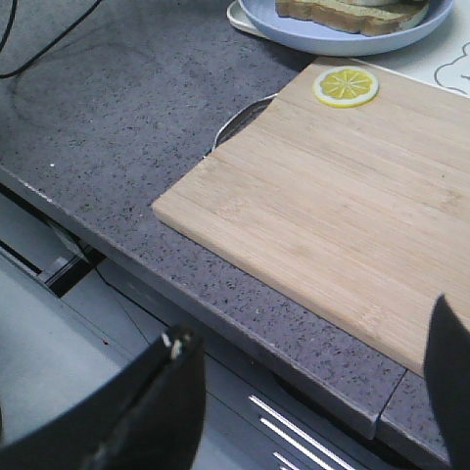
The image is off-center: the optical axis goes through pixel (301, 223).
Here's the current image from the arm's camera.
Question: Please determine the vector pointing from the gripper's fingertips to the yellow lemon, with components in inches along the camera axes (x right, y down, z forward).
Answer: 1.3, -6.1, 12.5

Question: Find the displacement vector from the gripper fingertips to the bread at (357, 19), in inches, with components along the camera axes, x right, y down, z forward.
Answer: 2.1, -9.2, 14.3

